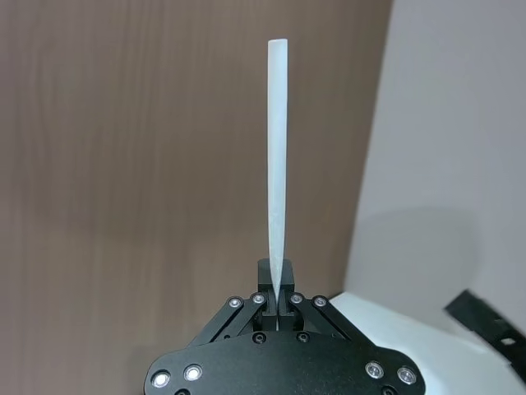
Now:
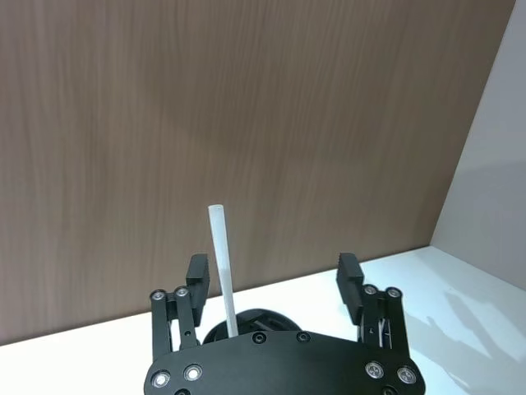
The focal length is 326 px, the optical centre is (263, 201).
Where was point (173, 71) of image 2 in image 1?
[31, 162]
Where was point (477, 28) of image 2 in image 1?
[353, 98]
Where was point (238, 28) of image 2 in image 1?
[117, 109]
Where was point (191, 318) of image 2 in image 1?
on the gripper
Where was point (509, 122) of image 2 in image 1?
[390, 176]
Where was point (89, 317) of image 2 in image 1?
out of view
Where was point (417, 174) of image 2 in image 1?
[320, 230]
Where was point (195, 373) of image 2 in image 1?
on the gripper
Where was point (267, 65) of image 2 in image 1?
[155, 145]
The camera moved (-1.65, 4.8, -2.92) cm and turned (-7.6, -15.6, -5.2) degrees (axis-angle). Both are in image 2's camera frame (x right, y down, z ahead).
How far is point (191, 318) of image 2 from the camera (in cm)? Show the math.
In image 1: it moves with the camera, so can't triangulate
Depth by eye: about 13.4 cm
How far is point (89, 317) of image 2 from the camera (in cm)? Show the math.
In image 1: out of view, so can't triangulate
Depth by eye: about 36.6 cm
